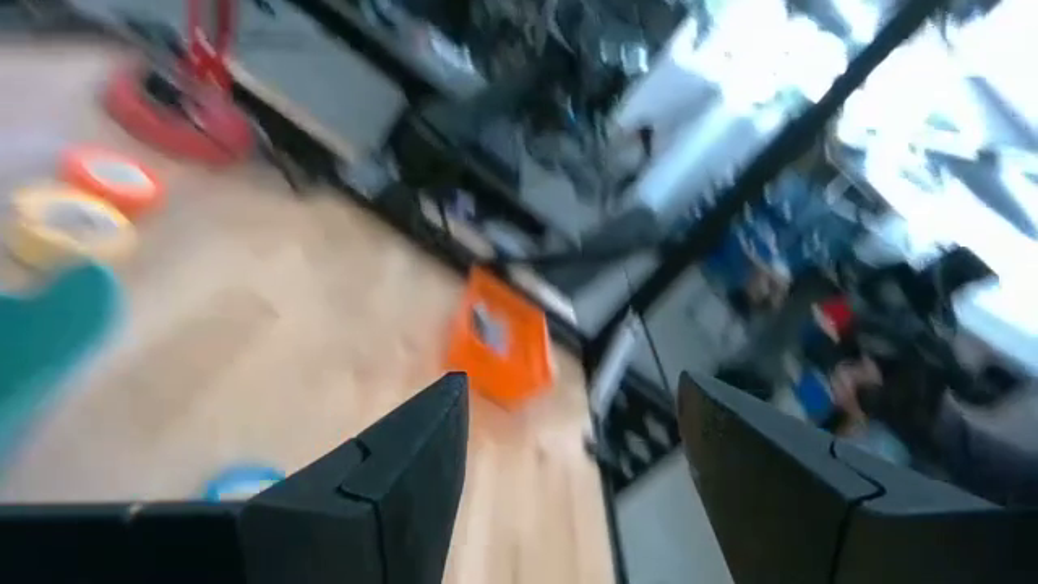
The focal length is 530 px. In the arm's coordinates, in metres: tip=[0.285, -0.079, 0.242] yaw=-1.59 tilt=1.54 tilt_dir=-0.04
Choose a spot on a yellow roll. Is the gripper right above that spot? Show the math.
Yellow roll: at (70, 227)
Going straight down, the gripper lands: below the image
Error right in the image ≈ -0.230 m
Error up in the image ≈ 0.251 m
Image right, in the arm's axes = (cos(yaw), sin(yaw)) = (cos(-1.59), sin(-1.59)) = (-0.019, -1.000)
Image up, in the arm's axes = (-sin(yaw), cos(yaw)) = (1.000, -0.019)
Move = error right · image right + error up · image up = -0.230 · (-0.019, -1.000) + 0.251 · (1.000, -0.019) = (0.255, 0.225) m
Target = tip + move = (0.285, -0.079) + (0.255, 0.225) = (0.540, 0.146) m
Distance to move = √(0.255² + 0.225²) = 0.340 m
Lined up (within 0.02 m)? 0.340 ≥ 0.02, so no
